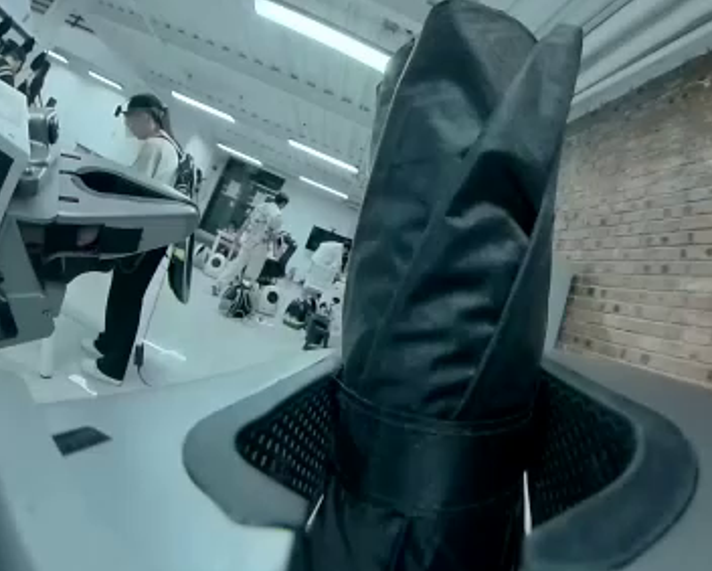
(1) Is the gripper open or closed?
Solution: The gripper is open, with its jaws apart on either side of a dark object.
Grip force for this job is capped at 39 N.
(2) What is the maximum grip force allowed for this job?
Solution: The maximum grip force allowed is 39 N.
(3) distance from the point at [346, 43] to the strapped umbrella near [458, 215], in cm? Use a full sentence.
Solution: In the real scene, the point at [346, 43] and the strapped umbrella near [458, 215] are separated by 214.7 cm, point to point.
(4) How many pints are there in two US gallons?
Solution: There are 16 US pints in two US gallons.
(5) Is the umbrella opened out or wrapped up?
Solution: Wrapped up
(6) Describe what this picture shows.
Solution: A dark, wrapped-up umbrella stands between two mesh-patterned gripper jaws in a bright room with a brick wall, equipment and several people in the background.
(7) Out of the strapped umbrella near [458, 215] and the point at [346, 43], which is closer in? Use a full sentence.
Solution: Checking the strapped umbrella near [458, 215] against the point at [346, 43], the one with less depth is the strapped umbrella near [458, 215].
